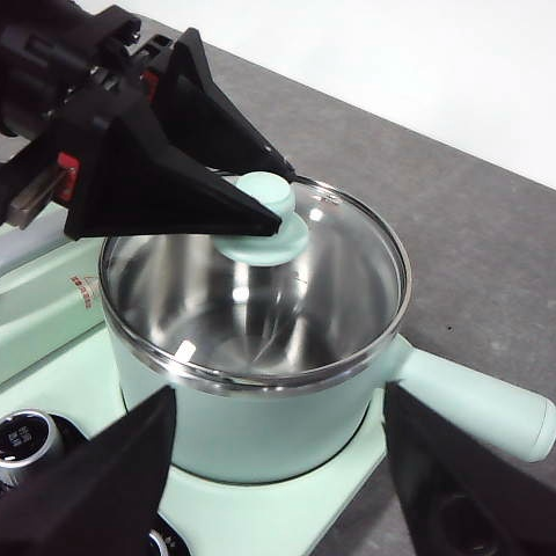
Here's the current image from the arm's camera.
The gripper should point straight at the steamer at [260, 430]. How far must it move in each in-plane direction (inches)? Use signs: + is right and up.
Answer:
[-0.4, -3.1]
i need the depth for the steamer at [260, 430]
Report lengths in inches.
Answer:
9.4
